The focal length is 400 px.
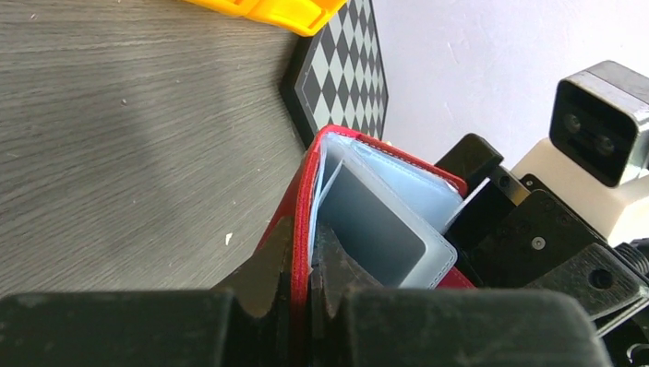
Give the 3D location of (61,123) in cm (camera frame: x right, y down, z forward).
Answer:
(-11.5, -2.6, 16.8)

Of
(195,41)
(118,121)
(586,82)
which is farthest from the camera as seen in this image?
(195,41)

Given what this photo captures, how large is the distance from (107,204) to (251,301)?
6.04 inches

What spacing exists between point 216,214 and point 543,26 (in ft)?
2.03

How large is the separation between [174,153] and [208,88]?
55 millimetres

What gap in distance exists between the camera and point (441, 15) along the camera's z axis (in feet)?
2.22

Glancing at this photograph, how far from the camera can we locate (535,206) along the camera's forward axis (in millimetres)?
191

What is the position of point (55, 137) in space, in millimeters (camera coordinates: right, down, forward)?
(-116, -20, 166)

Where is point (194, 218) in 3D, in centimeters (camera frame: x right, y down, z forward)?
(-8.6, 2.3, 25.8)

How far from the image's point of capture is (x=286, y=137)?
1.259 ft

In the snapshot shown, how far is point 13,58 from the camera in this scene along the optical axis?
0.486 feet

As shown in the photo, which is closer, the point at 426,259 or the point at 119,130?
the point at 426,259

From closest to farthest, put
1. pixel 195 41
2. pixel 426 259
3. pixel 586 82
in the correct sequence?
1. pixel 426 259
2. pixel 586 82
3. pixel 195 41

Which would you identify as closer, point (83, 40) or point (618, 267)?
point (618, 267)

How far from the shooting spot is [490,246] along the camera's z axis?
20.0 centimetres

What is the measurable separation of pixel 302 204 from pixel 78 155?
0.407 feet

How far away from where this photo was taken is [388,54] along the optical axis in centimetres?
72.7

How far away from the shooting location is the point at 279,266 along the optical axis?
0.311 ft

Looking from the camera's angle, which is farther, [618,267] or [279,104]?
[279,104]

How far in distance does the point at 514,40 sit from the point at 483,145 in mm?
551

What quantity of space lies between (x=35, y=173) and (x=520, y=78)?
0.71 metres

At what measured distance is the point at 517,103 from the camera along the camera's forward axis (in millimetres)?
692

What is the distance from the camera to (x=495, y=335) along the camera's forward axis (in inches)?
1.27
